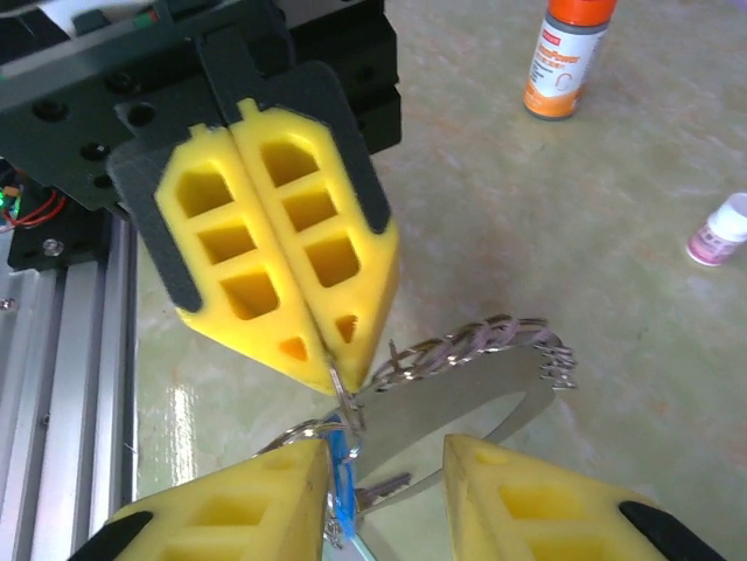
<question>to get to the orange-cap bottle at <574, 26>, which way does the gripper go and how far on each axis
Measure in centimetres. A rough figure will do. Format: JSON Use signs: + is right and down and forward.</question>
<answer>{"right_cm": 16, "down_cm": -11, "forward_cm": 34}</answer>
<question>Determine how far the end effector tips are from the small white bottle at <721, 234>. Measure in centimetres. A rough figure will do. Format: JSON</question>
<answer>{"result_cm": 33}</answer>
